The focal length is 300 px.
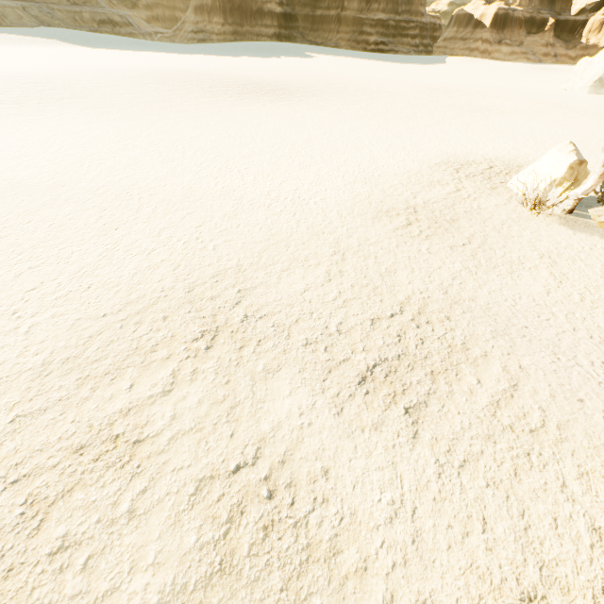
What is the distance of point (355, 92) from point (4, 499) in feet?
107

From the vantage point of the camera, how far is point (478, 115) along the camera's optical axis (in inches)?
850

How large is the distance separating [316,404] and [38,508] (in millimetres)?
3303

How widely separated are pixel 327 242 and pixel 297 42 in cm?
9181

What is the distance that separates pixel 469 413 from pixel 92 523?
477 centimetres

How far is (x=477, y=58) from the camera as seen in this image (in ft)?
217

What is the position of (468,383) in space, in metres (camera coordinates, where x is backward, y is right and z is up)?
(-4.68, 2.58, -1.26)

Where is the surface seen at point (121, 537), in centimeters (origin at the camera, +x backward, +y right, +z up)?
(-309, -185, -241)

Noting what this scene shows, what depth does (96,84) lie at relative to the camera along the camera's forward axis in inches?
938

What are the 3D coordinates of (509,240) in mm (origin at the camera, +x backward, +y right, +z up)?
(-8141, 5584, 1666)

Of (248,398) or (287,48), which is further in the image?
(287,48)

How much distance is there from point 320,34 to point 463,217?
93844mm

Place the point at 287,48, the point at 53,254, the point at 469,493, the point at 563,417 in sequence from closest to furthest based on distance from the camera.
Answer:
the point at 469,493 < the point at 563,417 < the point at 53,254 < the point at 287,48

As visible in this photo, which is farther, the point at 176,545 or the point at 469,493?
the point at 469,493

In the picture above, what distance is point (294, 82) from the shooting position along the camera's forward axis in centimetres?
3033

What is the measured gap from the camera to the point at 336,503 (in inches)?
134

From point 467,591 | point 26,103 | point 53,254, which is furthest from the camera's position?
point 26,103

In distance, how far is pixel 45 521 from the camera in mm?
3160

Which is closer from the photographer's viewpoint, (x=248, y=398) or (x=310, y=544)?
(x=310, y=544)

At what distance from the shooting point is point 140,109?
17812 millimetres

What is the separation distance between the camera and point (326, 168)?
11719 mm

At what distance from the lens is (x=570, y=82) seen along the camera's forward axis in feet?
119

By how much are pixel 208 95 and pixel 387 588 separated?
27.7m
